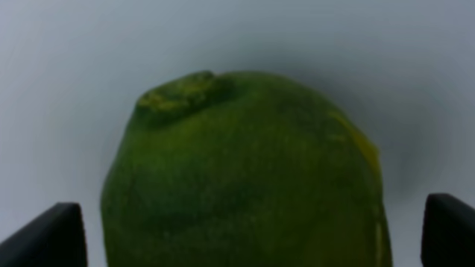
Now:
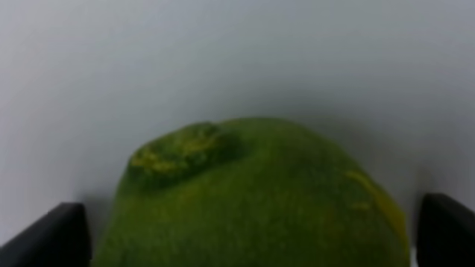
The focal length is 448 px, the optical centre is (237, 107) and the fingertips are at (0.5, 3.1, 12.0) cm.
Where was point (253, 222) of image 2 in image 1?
[245, 147]
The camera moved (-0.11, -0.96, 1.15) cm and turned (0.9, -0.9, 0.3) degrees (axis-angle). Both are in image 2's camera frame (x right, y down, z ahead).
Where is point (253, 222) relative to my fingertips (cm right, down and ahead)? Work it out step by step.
Match in image 1: (245, 147)
Lens distortion: small
With the camera's turn undone = (245, 147) rotated by (-0.9, 0.9, -0.3) degrees = (252, 154)
Parallax in y = 154 - 222 = -68 px
Pixels from centre = 154 - 107 = 47 px
Depth = (focal length · move down - pixels from centre · move ahead) / parallax = (448 · (-0.96) - 47 · 1.15) / (-68) = (-430.08 - 54.05) / (-68) = -484.13 / (-68) = 7.1 cm
Right of the camera = (x - centre x) · depth / focal length = (253 - 237) · 7.1 / 448 = 0.3 cm
Down from the camera = (y - centre y) · depth / focal length = (222 - 107) · 7.1 / 448 = 1.8 cm
Offset = (right, down, depth) - fingertips = (0.3, 1.8, 7.1) - (0.5, 3.1, 12.0) = (-0.2, -1.3, -4.9) cm
Between the fingers? no
